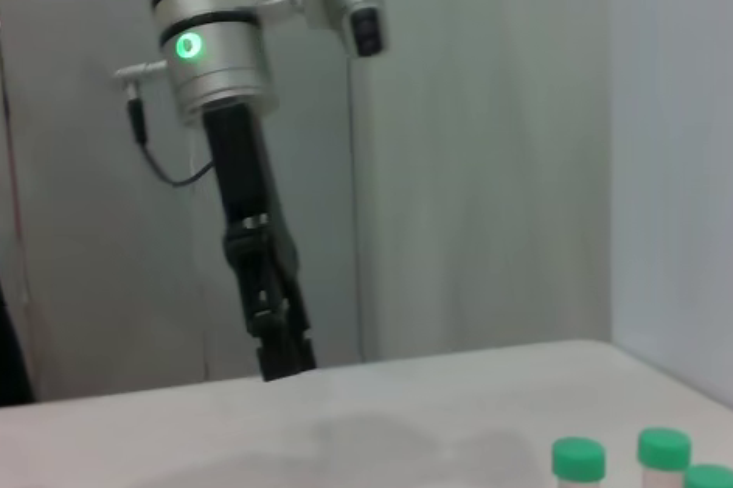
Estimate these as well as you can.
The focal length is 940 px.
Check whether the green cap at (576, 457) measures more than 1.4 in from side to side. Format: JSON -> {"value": false}
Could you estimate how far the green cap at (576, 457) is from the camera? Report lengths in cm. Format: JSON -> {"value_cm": 38.3}
